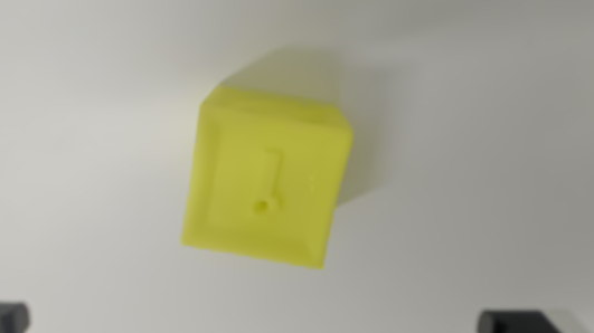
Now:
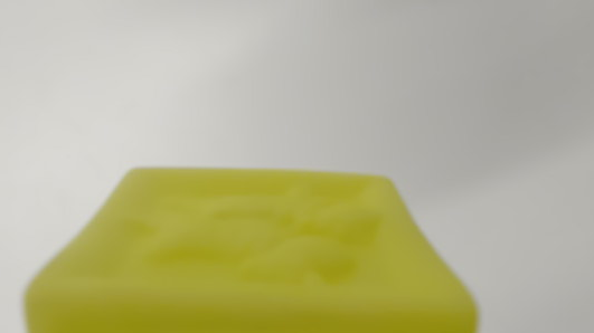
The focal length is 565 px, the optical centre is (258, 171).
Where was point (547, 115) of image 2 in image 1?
out of view
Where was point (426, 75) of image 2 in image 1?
[500, 151]
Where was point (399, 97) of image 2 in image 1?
[457, 177]
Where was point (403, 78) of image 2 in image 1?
[466, 151]
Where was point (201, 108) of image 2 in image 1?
[173, 156]
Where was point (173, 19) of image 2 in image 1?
[147, 23]
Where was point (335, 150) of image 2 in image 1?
[355, 237]
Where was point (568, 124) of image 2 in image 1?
out of view
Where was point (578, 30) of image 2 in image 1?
out of view
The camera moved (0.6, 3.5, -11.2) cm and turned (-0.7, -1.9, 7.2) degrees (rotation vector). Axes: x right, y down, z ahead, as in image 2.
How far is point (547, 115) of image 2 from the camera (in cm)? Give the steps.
Same point in image 1: out of view, so can't triangulate
Depth ≈ 36.3 cm
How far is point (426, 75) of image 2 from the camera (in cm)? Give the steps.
Same point in image 1: (500, 151)
Lens distortion: small
Corrected for the turn = (500, 151) rotated by (0.7, 1.9, -7.2) degrees = (518, 112)
Parallax in x = 518 - 426 = 92 px
Pixels from centre = 518 - 258 = 260 px
Depth = (focal length * move right - pixels from centre * move ahead) / parallax = (565 * 0.6 - 260 * (-11.2)) / 92 = (339 - (-2912)) / 92 = 3251 / 92 = 35.3 cm
